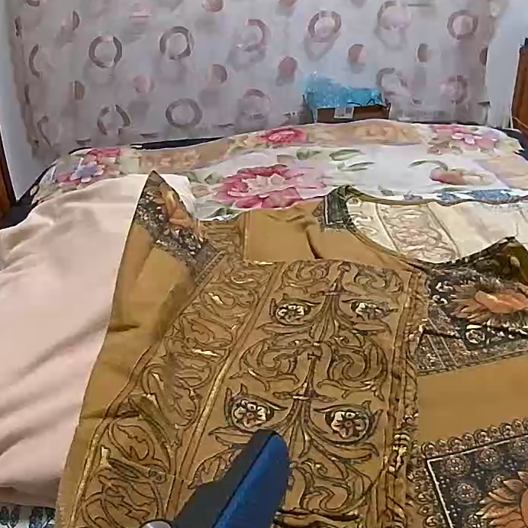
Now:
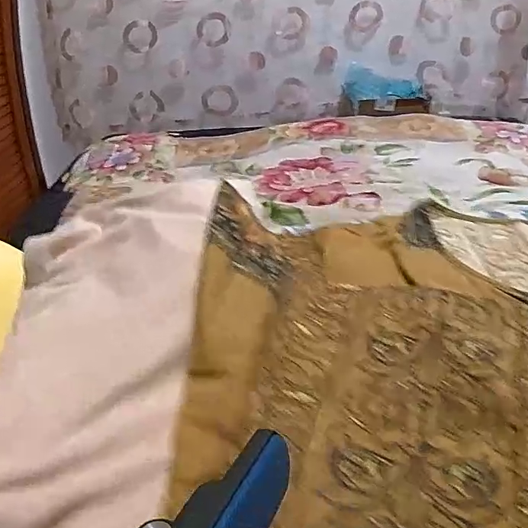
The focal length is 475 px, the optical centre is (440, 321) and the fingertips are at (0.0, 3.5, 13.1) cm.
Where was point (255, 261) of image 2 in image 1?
[176, 239]
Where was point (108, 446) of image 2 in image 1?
[38, 392]
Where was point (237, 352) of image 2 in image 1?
[150, 313]
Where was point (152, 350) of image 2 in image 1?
[82, 315]
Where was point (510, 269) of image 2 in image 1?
[417, 244]
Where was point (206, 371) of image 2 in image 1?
[121, 328]
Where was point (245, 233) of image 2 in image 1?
[169, 216]
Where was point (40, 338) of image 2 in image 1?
out of view
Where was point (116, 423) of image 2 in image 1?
[47, 373]
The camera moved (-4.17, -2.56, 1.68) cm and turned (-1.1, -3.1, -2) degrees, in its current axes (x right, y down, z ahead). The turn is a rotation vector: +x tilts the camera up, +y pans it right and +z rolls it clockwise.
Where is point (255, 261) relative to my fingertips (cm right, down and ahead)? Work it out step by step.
Same point in image 1: (176, 239)
Lens distortion: too large to triangulate
Estimated depth ≈ 22.8 cm
Right of the camera ≈ -9.4 cm
Down from the camera ≈ -3.1 cm
Offset = (right, down, depth) − fingertips = (-9.4, -3.1, 22.8) − (0.0, 3.5, 13.1) = (-9.4, -6.6, 9.7) cm
If I closed now, would that point be between the fingertips? no
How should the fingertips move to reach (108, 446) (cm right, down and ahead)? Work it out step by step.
Same point in image 1: (38, 392)
Lens distortion: too large to triangulate
Estimated depth ≈ 14.6 cm
Right of the camera ≈ -12.8 cm
Down from the camera ≈ 4.9 cm
Offset = (right, down, depth) − fingertips = (-12.8, 4.9, 14.6) − (0.0, 3.5, 13.1) = (-12.8, 1.4, 1.5) cm
If I closed now, would that point be between the fingertips? no
